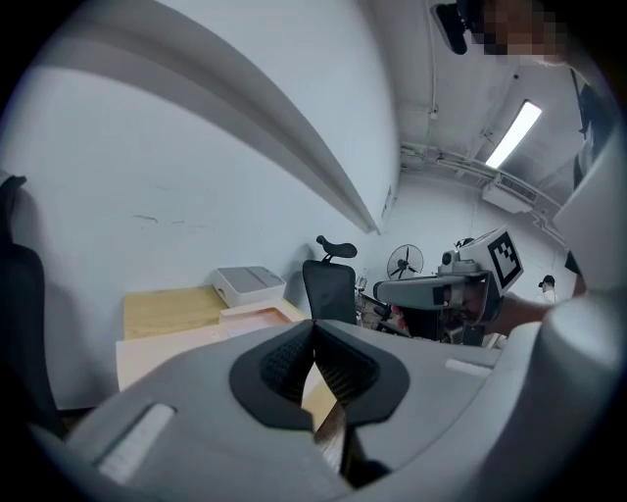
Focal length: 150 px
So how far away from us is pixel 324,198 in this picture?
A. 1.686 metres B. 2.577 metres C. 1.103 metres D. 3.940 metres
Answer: C
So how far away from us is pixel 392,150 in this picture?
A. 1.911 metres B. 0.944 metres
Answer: A
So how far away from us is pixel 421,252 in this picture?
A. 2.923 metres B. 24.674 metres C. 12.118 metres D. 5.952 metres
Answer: A
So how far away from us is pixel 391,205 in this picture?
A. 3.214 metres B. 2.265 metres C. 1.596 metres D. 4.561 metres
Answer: A
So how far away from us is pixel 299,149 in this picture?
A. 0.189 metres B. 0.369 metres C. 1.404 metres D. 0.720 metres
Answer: D
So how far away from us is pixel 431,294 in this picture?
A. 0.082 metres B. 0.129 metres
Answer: B
